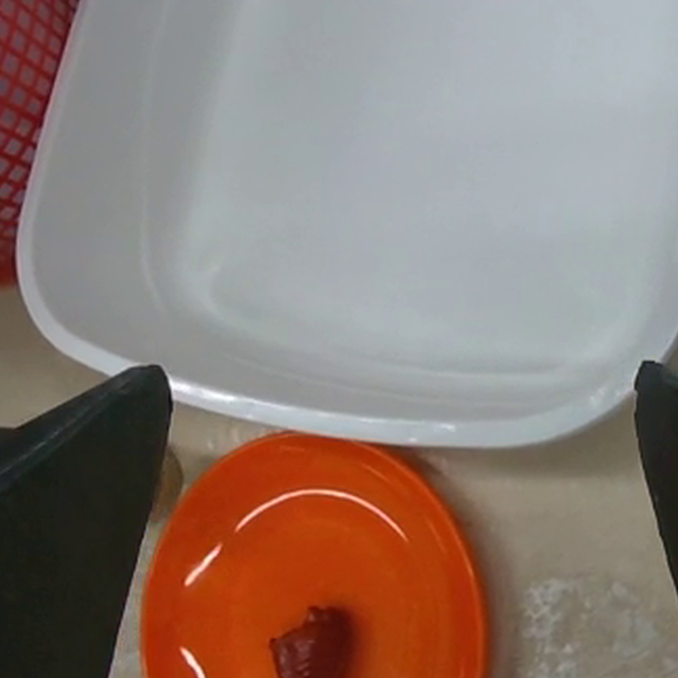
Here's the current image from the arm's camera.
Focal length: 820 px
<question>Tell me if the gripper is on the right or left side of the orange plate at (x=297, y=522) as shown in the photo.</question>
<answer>right</answer>
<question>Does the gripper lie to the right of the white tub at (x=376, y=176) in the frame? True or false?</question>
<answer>true</answer>
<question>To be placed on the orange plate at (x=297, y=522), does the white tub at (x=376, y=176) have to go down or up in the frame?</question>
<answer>down</answer>
